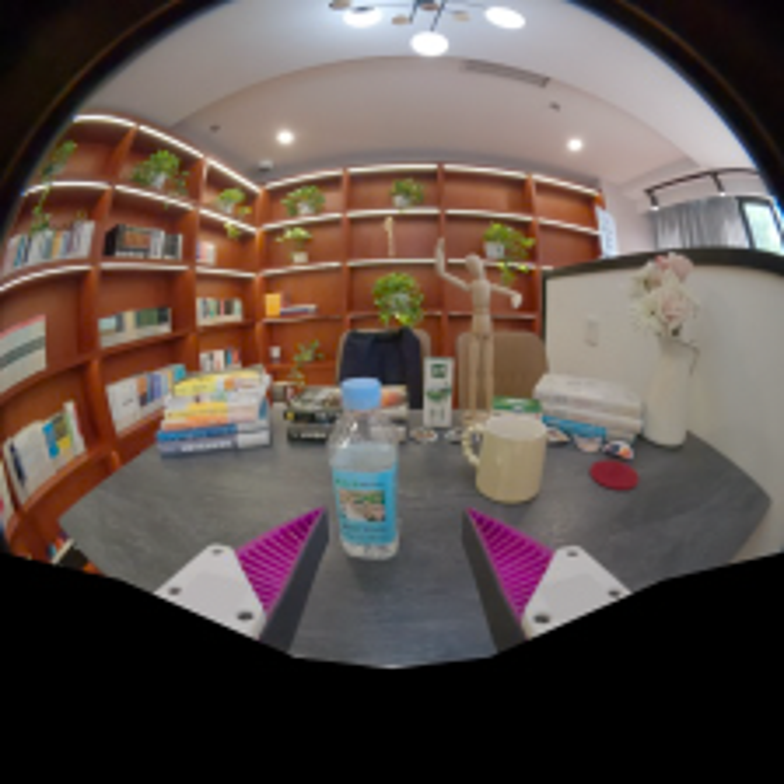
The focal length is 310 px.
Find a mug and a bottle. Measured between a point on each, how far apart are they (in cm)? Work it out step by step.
Mug: pixel (509, 463), depth ≈ 28.2 cm
Bottle: pixel (362, 446), depth ≈ 19.3 cm
Offset across the image ≈ 13.9 cm
Depth offset = 28.2 − 19.3 = 8.9 cm
Distance = √(offset across the image² + depth offset²) = √(13.9² + 8.9²) = 16.5 cm
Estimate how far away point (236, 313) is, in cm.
244.2
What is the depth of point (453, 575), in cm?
19.9
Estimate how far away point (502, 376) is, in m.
1.136
